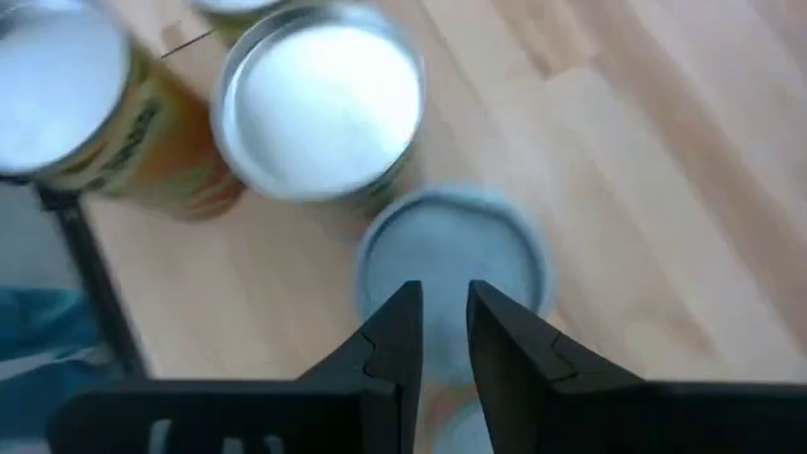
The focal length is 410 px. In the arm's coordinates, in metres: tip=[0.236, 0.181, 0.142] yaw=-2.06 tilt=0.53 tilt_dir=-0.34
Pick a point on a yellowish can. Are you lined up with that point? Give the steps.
Yellowish can: at (107, 134)
Going straight down, the gripper lands at: (447, 298)
Error right in the image ≈ -0.118 m
Error up in the image ≈ 0.056 m
Image right, in the arm's axes = (cos(yaw), sin(yaw)) = (cos(-2.06), sin(-2.06)) = (-0.470, -0.883)
Image up, in the arm's axes = (-sin(yaw), cos(yaw)) = (0.883, -0.470)
Move = error right × image right + error up × image up = -0.118 × (-0.470, -0.883) + 0.056 × (0.883, -0.470) = (0.105, 0.078) m
Target = tip + move = (0.236, 0.181) + (0.105, 0.078) = (0.341, 0.259) m
Length of the move = √(0.105² + 0.078²) = 0.131 m
Lined up (within 0.02 m)? 0.131 ≥ 0.02, so no
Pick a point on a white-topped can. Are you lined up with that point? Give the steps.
White-topped can: at (320, 93)
Going straight down, the gripper lands at: (447, 298)
Error right in the image ≈ -0.041 m
Error up in the image ≈ 0.066 m
Image right, in the arm's axes = (cos(yaw), sin(yaw)) = (cos(-2.06), sin(-2.06)) = (-0.470, -0.883)
Image up, in the arm's axes = (-sin(yaw), cos(yaw)) = (0.883, -0.470)
Move = error right × image right + error up × image up = -0.041 × (-0.470, -0.883) + 0.066 × (0.883, -0.470) = (0.078, 0.005) m
Target = tip + move = (0.236, 0.181) + (0.078, 0.005) = (0.314, 0.186) m
Length of the move = √(0.078² + 0.005²) = 0.078 m
Lined up (within 0.02 m)? 0.078 ≥ 0.02, so no
